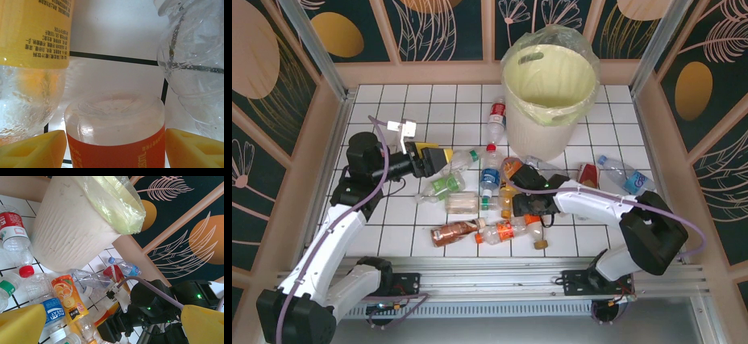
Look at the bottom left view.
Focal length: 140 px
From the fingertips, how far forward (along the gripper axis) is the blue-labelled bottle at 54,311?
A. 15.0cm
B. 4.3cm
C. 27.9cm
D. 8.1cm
A.
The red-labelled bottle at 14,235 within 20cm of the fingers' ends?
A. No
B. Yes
A.
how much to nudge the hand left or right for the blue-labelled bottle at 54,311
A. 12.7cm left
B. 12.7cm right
A.
